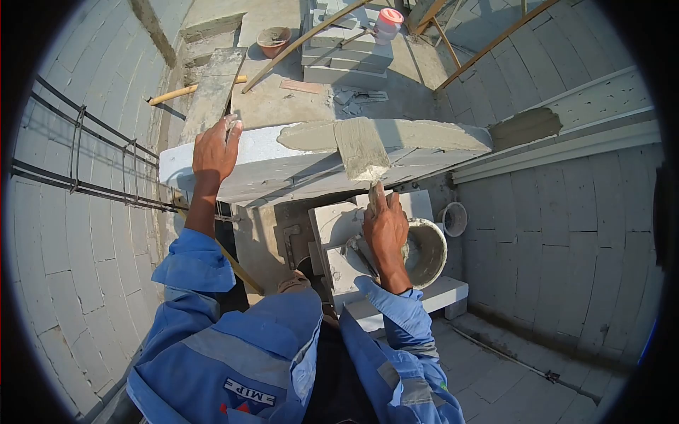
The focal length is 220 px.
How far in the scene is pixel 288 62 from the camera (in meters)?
1.338

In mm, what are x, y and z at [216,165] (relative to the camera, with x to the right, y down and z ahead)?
(-221, -92, 341)

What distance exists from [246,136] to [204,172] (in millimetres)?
118

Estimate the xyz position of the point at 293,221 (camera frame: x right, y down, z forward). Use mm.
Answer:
(-279, 33, 1332)

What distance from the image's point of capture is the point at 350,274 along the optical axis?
0.911 m

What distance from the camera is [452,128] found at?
0.491m

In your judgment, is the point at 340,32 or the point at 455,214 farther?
the point at 455,214

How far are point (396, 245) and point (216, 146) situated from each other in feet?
1.292

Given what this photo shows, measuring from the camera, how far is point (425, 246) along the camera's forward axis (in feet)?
2.975

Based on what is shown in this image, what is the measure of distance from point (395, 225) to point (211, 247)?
355 mm

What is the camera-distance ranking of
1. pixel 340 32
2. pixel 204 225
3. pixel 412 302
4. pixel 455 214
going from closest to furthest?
1. pixel 204 225
2. pixel 412 302
3. pixel 340 32
4. pixel 455 214

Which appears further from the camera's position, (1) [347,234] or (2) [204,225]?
(1) [347,234]

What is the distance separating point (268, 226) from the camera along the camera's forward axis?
1350 mm

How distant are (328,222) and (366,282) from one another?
567 millimetres

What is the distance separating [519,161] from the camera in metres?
0.931

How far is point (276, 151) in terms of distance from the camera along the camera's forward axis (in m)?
0.406

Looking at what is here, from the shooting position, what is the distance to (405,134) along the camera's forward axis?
459mm

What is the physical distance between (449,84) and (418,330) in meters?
1.780

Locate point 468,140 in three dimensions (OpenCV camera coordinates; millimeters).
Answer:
(372, -217, 511)

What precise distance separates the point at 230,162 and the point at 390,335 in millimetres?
473

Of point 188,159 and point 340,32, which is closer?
point 188,159

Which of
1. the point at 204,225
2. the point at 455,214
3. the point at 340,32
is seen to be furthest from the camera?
the point at 455,214

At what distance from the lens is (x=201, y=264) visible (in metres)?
0.324
